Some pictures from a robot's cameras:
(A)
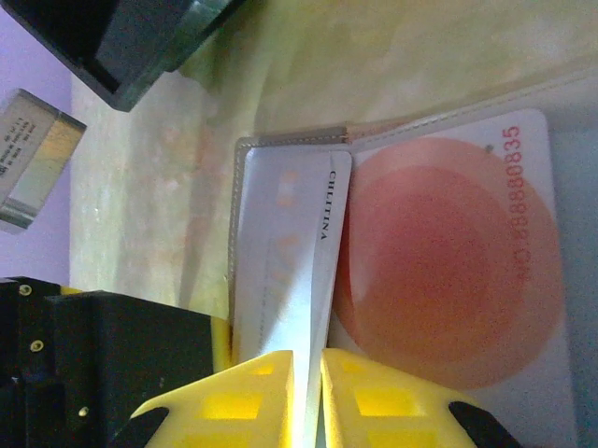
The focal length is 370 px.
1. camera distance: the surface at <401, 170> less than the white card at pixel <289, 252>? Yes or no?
Yes
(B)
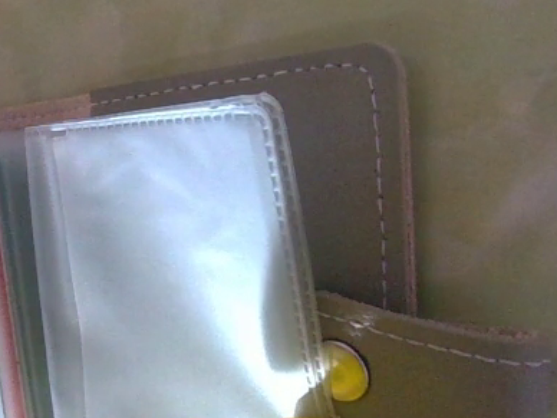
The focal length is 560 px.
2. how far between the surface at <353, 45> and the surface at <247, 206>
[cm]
2.9
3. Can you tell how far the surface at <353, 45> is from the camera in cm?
8.7
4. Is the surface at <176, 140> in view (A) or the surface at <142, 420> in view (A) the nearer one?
surface at <142, 420> in view (A)
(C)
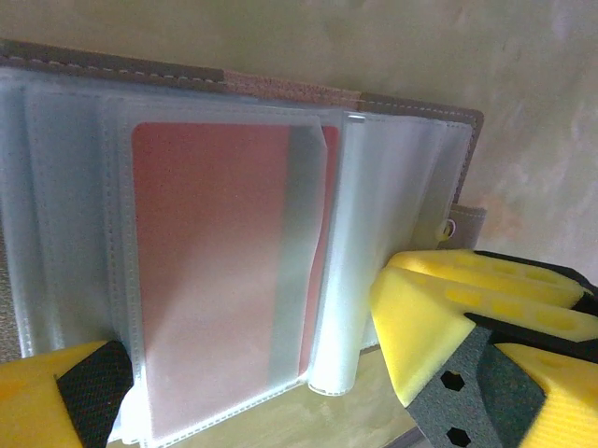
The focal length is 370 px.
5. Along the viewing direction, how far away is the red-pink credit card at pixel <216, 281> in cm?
9.8
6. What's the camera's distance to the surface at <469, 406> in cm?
9.7
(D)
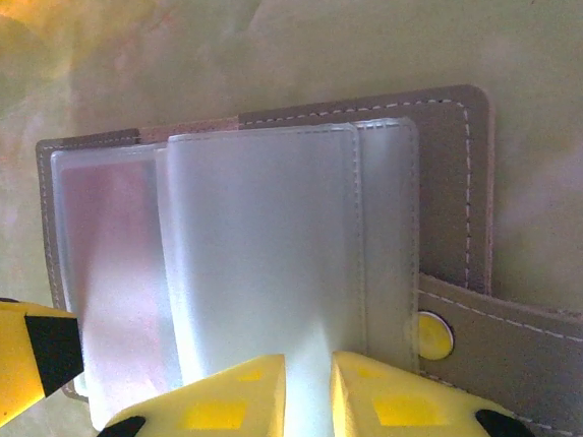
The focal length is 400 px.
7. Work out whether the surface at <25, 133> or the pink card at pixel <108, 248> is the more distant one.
surface at <25, 133>
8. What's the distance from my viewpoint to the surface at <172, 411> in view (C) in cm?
10.5
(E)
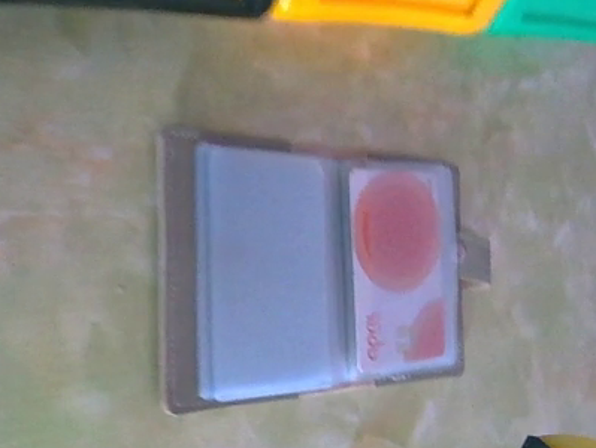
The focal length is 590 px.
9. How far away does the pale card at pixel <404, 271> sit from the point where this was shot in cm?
26.6
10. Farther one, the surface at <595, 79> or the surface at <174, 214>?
surface at <595, 79>
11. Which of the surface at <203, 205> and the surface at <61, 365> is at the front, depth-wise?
surface at <61, 365>
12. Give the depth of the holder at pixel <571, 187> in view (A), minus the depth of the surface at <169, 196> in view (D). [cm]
-4.5
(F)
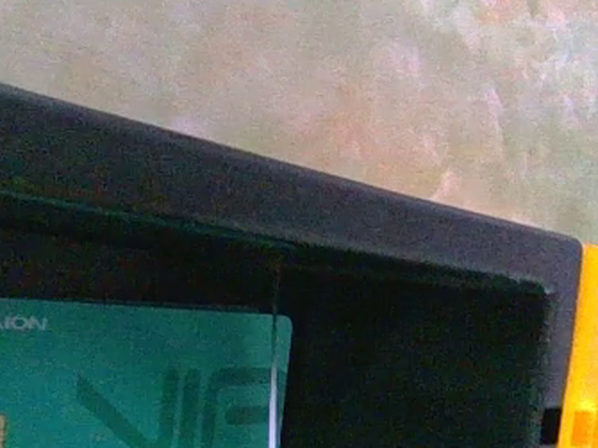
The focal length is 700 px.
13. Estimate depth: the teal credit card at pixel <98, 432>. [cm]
14.0
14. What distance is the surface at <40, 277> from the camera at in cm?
13.6
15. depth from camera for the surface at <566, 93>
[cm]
27.5
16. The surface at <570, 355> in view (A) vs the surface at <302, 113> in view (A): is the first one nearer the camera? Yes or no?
Yes
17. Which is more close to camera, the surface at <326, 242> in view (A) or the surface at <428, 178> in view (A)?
surface at <428, 178> in view (A)
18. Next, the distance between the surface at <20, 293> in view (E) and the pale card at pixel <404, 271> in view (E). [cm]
16.1
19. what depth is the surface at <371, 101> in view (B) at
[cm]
8.6
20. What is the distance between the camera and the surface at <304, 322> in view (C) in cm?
12.6
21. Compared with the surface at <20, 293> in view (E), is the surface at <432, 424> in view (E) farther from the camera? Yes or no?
Yes
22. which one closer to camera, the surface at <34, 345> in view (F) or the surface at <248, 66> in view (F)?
surface at <34, 345> in view (F)
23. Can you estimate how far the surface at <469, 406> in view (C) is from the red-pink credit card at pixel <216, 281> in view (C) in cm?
7.6
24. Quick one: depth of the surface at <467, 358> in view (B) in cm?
7.4
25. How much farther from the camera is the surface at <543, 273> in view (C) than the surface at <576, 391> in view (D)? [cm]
6.0
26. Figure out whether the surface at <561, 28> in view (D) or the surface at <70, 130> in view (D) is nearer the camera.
surface at <561, 28> in view (D)
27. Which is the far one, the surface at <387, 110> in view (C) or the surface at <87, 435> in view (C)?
surface at <387, 110> in view (C)
